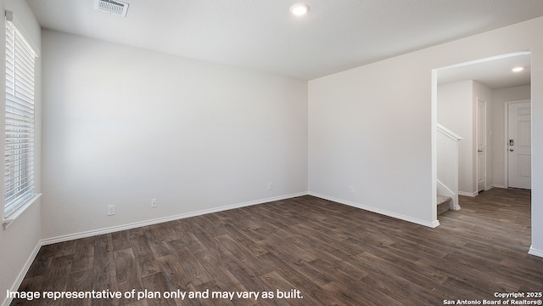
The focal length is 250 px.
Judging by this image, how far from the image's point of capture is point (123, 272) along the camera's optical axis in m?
2.30

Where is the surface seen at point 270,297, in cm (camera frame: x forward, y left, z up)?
(192, 1, -113)

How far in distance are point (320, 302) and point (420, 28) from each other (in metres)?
3.02

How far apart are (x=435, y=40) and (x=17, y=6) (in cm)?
437

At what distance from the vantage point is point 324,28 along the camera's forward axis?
9.24 ft

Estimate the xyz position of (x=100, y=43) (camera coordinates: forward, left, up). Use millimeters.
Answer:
(3154, 2185, 1393)

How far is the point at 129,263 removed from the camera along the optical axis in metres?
2.46

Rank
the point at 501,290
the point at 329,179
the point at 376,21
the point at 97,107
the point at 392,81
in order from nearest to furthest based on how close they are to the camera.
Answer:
the point at 501,290 → the point at 376,21 → the point at 97,107 → the point at 392,81 → the point at 329,179

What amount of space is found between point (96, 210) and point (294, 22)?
333 cm

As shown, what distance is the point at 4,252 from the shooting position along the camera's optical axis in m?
1.79

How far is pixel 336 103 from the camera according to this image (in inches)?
188

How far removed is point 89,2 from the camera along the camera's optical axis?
2.34m

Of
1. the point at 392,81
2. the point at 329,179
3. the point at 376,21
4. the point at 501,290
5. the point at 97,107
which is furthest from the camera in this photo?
the point at 329,179

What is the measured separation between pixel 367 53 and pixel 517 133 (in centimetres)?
509

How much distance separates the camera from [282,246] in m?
2.83

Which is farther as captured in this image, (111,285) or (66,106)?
(66,106)

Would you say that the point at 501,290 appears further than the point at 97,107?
No

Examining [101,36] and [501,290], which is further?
[101,36]

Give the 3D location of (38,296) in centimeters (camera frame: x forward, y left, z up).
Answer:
(194, 183, -112)

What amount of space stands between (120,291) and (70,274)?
66cm

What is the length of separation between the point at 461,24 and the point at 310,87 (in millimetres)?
2941

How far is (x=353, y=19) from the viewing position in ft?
8.60

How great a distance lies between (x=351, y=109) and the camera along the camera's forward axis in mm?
4488
